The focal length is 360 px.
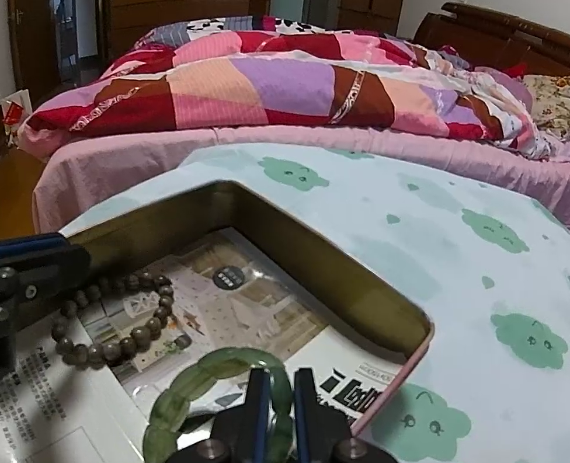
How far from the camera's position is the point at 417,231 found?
278 mm

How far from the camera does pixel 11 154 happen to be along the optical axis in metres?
1.76

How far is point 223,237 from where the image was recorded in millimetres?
234

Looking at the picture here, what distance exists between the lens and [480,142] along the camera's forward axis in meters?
1.05

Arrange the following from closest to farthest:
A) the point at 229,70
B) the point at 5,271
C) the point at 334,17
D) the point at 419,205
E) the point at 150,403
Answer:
the point at 5,271 → the point at 150,403 → the point at 419,205 → the point at 229,70 → the point at 334,17

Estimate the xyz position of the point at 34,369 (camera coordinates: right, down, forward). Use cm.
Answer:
(-12.5, 6.3, 13.6)

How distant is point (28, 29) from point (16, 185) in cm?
214.4

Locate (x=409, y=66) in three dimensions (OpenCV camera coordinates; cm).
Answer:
(46.9, -64.7, 121.0)

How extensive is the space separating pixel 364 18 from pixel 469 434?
3.63 m

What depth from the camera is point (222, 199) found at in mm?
223

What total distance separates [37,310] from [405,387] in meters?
0.20

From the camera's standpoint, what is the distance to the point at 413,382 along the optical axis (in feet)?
0.56

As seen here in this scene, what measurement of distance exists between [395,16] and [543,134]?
100.21 inches

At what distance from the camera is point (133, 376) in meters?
0.15

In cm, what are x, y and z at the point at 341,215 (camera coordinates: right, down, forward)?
(4.4, -1.3, 28.1)

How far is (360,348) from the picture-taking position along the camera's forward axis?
18.2cm

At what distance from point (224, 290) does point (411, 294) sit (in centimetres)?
12.0

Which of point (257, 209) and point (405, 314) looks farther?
point (257, 209)

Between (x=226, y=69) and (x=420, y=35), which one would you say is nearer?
(x=226, y=69)

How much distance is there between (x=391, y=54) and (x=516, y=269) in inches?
47.42

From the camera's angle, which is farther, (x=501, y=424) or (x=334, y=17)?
(x=334, y=17)

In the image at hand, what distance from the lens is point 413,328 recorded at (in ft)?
0.51

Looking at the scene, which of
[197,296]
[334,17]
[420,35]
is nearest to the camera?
[197,296]
